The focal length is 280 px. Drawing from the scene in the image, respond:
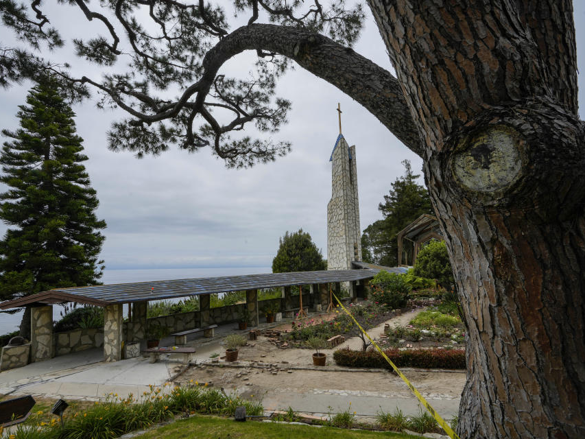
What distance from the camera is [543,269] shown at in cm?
101

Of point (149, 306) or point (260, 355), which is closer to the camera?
point (260, 355)

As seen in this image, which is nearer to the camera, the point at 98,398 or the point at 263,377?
the point at 98,398

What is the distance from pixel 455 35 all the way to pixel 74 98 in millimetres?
6931

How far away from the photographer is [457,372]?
6156mm

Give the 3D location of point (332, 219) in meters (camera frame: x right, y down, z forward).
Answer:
(2.69, 0.03, 19.64)

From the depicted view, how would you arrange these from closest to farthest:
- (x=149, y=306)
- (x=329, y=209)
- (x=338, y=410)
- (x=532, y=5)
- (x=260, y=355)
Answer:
1. (x=532, y=5)
2. (x=338, y=410)
3. (x=260, y=355)
4. (x=149, y=306)
5. (x=329, y=209)

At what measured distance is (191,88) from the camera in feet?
13.6

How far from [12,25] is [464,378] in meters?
10.8

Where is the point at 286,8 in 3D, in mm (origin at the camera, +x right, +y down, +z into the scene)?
(-126, -3882, 5224)

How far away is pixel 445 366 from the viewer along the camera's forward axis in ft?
20.9

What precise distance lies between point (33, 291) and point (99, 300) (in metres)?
5.51

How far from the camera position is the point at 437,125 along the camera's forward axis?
1.15 meters

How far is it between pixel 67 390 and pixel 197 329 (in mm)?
4528

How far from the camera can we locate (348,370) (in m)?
6.44

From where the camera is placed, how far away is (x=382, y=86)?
5.98 ft

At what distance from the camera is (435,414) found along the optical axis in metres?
2.11

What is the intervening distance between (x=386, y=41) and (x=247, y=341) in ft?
32.2

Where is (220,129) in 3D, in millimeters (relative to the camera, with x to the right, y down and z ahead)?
(-1492, -1850, 5764)

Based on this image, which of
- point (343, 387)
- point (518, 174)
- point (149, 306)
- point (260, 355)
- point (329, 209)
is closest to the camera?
point (518, 174)

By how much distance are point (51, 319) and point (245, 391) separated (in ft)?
22.3

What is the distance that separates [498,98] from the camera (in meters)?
1.06
